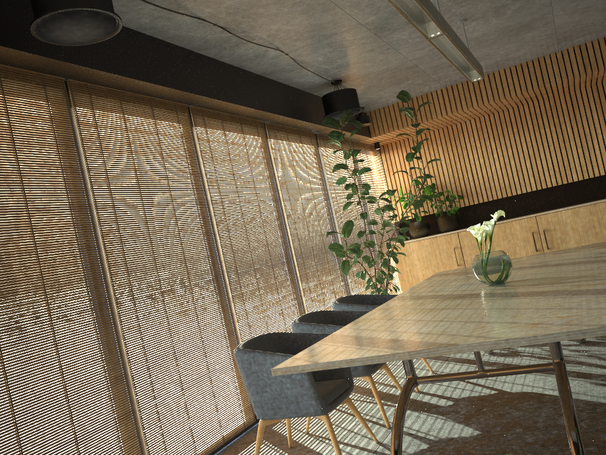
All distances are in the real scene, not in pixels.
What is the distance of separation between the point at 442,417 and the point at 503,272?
1.23m

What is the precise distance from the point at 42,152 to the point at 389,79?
512 centimetres

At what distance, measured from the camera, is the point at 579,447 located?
8.75 ft

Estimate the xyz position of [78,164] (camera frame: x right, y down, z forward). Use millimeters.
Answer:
(-1592, -447, 4190)

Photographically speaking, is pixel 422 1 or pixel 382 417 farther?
pixel 382 417

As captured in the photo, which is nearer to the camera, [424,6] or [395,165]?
[424,6]

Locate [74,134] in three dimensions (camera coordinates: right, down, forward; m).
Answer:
(-1.63, -0.66, 4.21)

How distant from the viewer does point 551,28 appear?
7124mm

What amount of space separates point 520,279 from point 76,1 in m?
3.50

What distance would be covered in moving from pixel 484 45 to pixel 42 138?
17.8 ft

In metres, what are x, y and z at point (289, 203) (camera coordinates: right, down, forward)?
(-0.16, -0.29, 7.01)

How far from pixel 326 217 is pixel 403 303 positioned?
3538mm

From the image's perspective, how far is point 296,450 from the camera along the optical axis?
14.8 feet

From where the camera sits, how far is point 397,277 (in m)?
10.1

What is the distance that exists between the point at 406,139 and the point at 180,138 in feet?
19.8

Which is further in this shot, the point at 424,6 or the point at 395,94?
the point at 395,94

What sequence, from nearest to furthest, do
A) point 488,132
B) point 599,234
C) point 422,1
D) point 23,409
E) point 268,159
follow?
point 23,409, point 422,1, point 268,159, point 599,234, point 488,132

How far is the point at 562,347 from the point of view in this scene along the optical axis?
5.76 meters

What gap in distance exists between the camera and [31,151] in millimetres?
3852

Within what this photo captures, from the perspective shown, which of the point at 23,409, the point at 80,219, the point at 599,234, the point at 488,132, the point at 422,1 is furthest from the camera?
the point at 488,132

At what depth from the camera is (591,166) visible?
9444 mm

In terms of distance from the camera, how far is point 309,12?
16.7ft

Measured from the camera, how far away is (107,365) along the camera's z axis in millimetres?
4022
